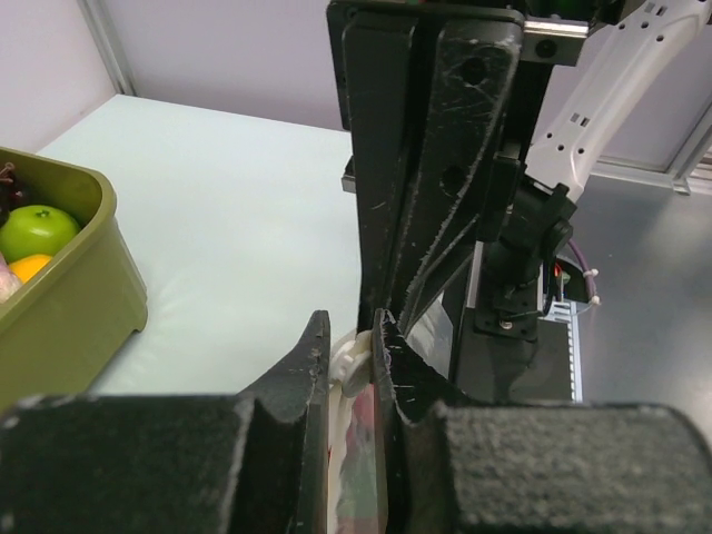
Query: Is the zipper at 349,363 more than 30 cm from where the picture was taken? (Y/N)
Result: N.
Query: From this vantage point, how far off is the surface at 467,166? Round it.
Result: About 13 cm.
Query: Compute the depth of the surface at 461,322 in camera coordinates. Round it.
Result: About 51 cm.
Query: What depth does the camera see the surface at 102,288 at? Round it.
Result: About 40 cm.
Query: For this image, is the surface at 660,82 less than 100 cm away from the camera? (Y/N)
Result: Y.
